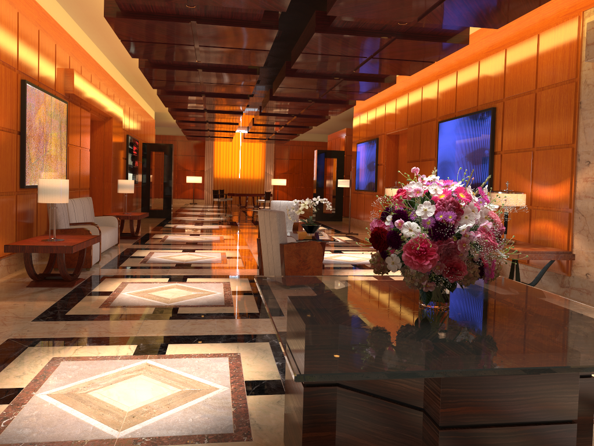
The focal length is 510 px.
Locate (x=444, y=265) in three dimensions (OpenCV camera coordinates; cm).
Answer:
(63, 27, 221)

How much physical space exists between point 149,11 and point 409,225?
212 inches

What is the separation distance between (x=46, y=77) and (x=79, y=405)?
6.36 metres

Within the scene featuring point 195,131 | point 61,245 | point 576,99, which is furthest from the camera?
point 195,131

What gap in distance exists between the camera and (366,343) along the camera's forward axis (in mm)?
1826

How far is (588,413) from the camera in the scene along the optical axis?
2.28m

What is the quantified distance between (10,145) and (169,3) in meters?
2.74

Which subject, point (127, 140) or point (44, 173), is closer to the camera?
point (44, 173)

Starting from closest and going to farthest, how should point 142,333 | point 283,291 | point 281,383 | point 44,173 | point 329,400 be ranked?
point 329,400
point 283,291
point 281,383
point 142,333
point 44,173

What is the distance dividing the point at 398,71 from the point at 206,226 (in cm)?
775

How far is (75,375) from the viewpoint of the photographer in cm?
339

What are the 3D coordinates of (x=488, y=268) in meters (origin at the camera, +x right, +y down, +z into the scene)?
(0.88, 0.30, 2.36)

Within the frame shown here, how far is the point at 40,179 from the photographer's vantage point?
5.96 meters

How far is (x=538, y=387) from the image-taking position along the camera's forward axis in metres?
1.80

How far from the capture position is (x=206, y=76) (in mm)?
9755

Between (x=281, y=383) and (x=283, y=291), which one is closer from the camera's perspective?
(x=283, y=291)

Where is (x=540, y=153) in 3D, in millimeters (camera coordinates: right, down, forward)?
(3278, -657, 6923)

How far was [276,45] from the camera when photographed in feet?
35.2

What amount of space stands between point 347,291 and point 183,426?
1.13 metres

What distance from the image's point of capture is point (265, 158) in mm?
29119

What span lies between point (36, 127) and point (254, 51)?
11.0ft

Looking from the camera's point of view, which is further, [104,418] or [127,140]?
[127,140]

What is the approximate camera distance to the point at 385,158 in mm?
13364
